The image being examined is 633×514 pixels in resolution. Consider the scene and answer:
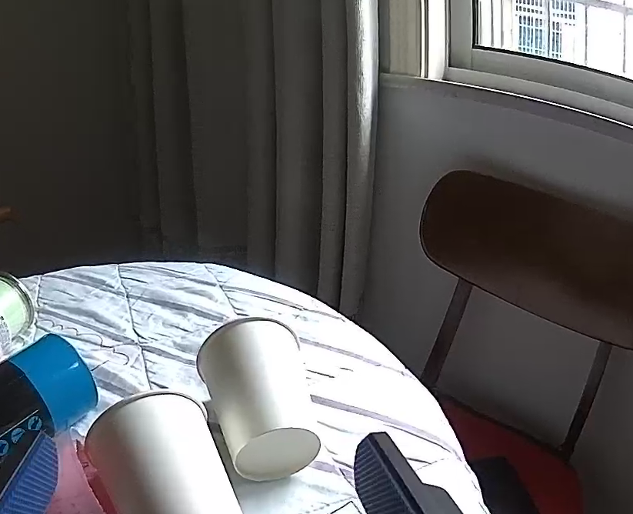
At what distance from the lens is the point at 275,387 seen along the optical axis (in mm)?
263

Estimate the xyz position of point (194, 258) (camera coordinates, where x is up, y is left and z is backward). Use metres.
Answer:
(-0.001, 0.330, -1.259)

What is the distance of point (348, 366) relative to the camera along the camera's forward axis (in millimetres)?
379

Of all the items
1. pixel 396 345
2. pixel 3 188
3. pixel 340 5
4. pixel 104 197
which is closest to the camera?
pixel 340 5

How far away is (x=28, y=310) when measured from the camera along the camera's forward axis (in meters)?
0.37

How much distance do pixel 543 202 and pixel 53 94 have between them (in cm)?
132.2

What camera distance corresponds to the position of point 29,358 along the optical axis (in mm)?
260

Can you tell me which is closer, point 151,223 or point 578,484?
point 578,484

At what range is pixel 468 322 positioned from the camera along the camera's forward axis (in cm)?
83.1

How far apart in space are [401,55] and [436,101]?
0.11 meters

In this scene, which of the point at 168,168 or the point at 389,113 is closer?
the point at 389,113

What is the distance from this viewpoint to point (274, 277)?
1049mm

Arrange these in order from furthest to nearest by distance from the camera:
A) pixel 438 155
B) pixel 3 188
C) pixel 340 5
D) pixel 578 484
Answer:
1. pixel 3 188
2. pixel 438 155
3. pixel 340 5
4. pixel 578 484

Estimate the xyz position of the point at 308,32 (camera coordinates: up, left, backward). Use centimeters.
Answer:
(40.9, -0.5, -80.2)

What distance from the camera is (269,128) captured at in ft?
3.10

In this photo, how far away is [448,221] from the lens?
752 mm

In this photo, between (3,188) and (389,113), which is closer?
(389,113)

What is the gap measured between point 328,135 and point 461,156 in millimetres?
239

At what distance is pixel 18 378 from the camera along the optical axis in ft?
0.80

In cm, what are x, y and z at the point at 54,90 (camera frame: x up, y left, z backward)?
(53.7, 76.0, -122.5)

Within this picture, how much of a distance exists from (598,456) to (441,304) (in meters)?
0.42

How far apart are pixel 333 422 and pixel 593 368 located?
0.57 m

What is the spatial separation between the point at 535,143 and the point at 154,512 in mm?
759
